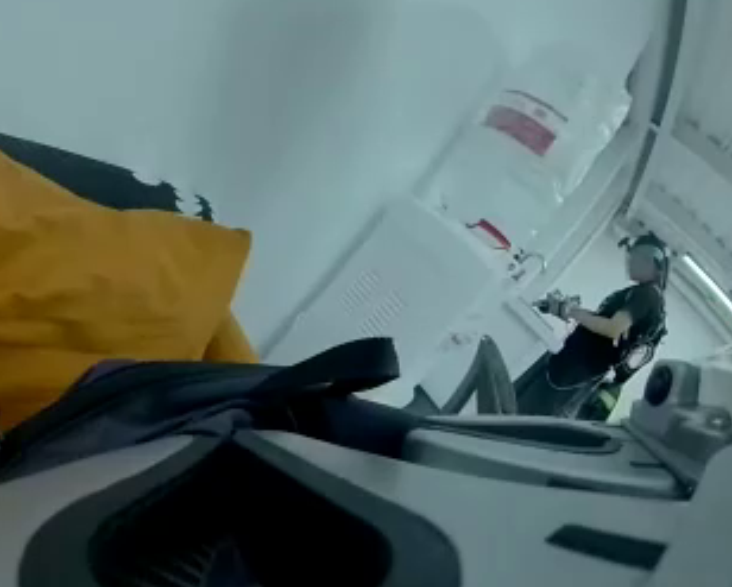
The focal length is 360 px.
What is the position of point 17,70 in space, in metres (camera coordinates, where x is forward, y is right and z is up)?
(0.207, -0.336, 0.239)

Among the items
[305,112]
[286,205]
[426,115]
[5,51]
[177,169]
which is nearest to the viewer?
[5,51]

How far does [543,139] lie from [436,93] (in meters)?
0.229

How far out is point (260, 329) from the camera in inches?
34.03

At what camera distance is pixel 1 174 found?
17.0 centimetres

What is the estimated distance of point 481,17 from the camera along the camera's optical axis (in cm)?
65.9

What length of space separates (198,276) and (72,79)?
27.5 centimetres

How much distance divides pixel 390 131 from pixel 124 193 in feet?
1.713

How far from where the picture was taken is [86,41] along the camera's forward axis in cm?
24.6

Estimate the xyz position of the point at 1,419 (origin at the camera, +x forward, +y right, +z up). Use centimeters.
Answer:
(19.3, -29.6, -12.3)

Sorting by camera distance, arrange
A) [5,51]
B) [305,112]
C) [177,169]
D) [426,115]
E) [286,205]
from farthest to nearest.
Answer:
[426,115] > [286,205] > [305,112] > [177,169] > [5,51]

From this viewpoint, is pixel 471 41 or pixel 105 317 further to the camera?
pixel 471 41

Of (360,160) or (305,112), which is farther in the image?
(360,160)

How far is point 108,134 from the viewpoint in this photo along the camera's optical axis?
0.332 meters

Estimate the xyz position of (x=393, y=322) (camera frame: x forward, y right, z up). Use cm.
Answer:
(80.3, 5.9, -6.0)

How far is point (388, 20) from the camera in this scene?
51.6 cm

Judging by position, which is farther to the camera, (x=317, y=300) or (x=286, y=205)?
(x=317, y=300)

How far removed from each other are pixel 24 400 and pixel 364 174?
685 millimetres

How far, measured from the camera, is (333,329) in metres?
0.866

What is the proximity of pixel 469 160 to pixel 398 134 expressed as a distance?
0.188 m

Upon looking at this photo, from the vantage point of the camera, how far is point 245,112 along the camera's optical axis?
1.499 ft

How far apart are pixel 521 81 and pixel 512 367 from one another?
4.073 ft

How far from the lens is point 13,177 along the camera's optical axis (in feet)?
0.604
